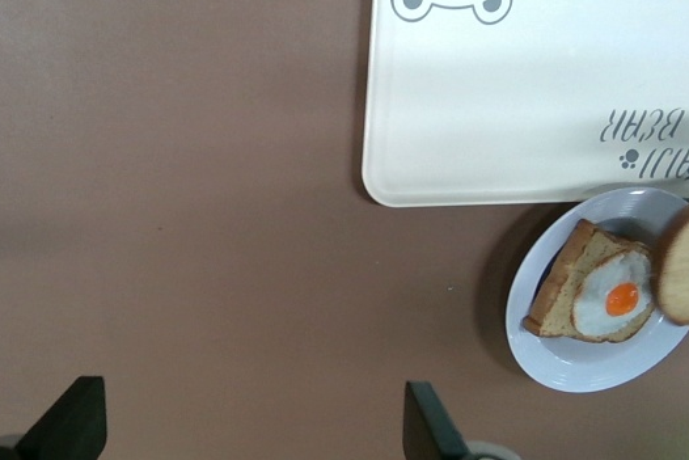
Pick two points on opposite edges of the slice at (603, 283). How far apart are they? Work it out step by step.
Actual size ≈ 10.5 cm
Edges: (576, 338), (626, 239)
Size in the image = √((626 − 576)² + (338 − 239)²) = 111 px
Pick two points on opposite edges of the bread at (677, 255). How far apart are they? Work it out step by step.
Actual size ≈ 10.1 cm
Edges: (677, 214), (677, 323)
Size in the image = 323 − 214 = 109 px
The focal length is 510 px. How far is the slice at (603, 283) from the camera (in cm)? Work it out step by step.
Distance = focal length × actual size ÷ size in the image = 510 × 10.5 ÷ 111 = 48.2 cm
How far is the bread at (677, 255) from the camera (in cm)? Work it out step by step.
Distance = focal length × actual size ÷ size in the image = 510 × 10.1 ÷ 109 = 47.3 cm
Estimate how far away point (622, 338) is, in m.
0.507
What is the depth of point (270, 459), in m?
0.524
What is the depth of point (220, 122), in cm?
41.3
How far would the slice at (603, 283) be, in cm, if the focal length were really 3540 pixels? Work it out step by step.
Distance = focal length × actual size ÷ size in the image = 3540 × 10.5 ÷ 111 = 334.9 cm
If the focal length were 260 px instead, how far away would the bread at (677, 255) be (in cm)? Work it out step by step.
Distance = focal length × actual size ÷ size in the image = 260 × 10.1 ÷ 109 = 24.1 cm
